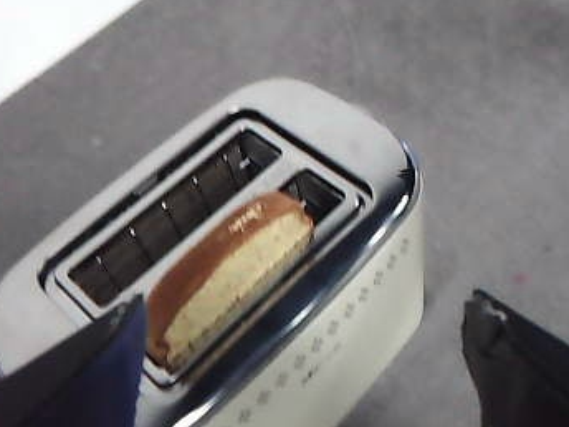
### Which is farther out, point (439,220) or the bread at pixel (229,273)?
point (439,220)

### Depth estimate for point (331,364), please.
45.6 centimeters

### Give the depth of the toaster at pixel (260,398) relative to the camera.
40.6 centimeters

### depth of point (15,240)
69.3 centimeters

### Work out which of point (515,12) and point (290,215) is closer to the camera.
point (290,215)

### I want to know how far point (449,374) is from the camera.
55.3 centimeters

